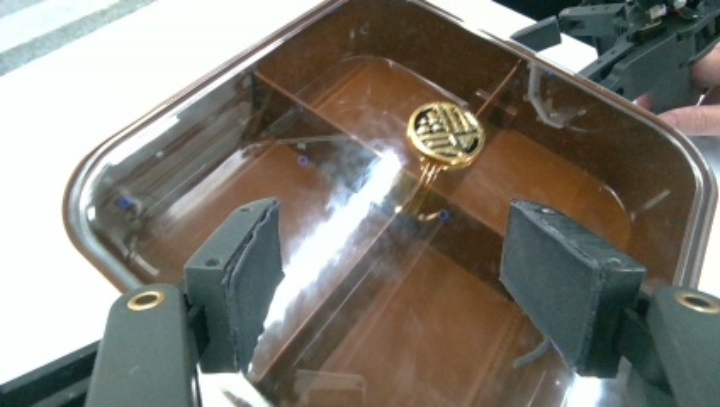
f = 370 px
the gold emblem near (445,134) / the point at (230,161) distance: 15 centimetres
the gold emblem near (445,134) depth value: 16 centimetres
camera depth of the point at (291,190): 24 centimetres
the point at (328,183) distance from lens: 24 centimetres
